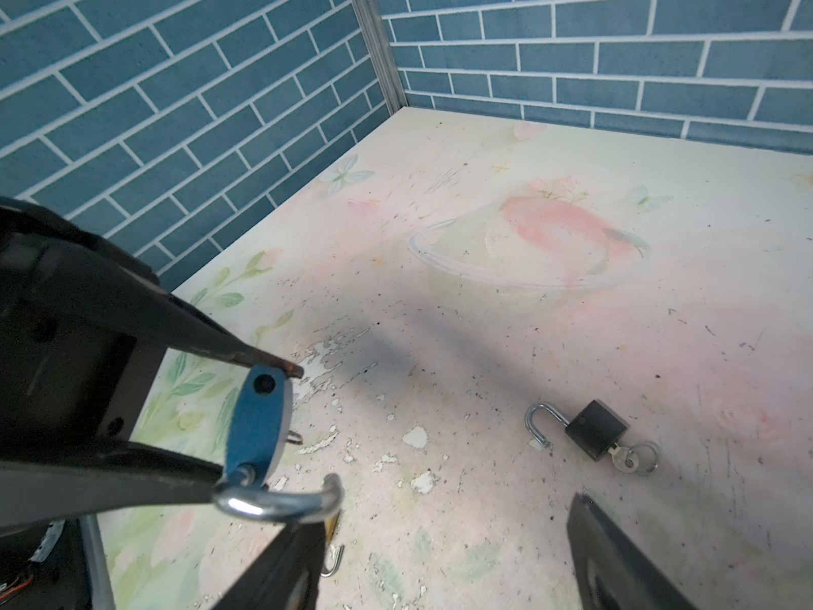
The gripper lines up with the black padlock @ column 595, row 430 by moving to the right.
To line up with the key @ column 627, row 460, the gripper should sidestep right.
